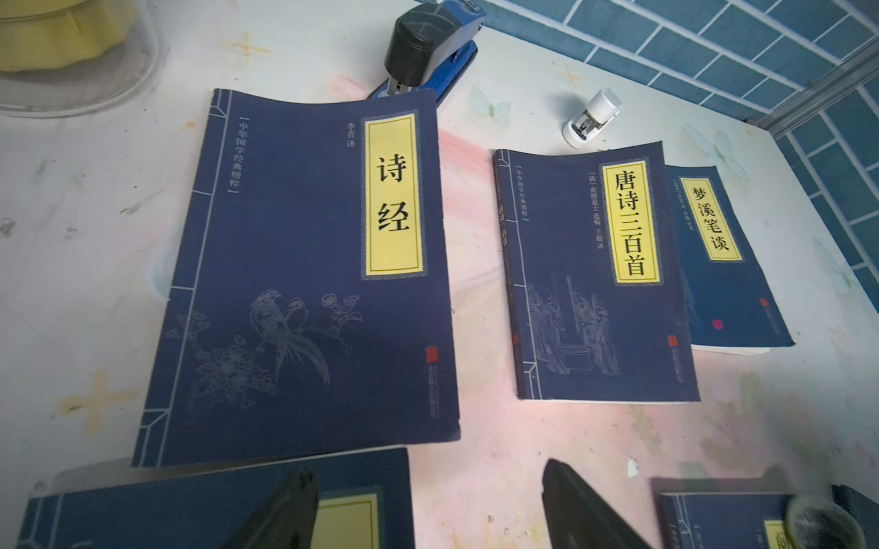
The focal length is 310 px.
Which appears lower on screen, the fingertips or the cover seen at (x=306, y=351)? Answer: In the image, the fingertips appear lower than the cover seen at (x=306, y=351).
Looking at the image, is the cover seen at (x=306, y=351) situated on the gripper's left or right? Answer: The side of the gripper that the cover seen at (x=306, y=351) is on is the left.
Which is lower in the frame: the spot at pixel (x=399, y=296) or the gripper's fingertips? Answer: In the frame, the gripper's fingertips appear lower than the spot at pixel (x=399, y=296).
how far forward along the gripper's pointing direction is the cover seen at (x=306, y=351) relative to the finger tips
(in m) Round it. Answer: The approach-axis offset between the TCP and the cover seen at (x=306, y=351) is 0.05 m.
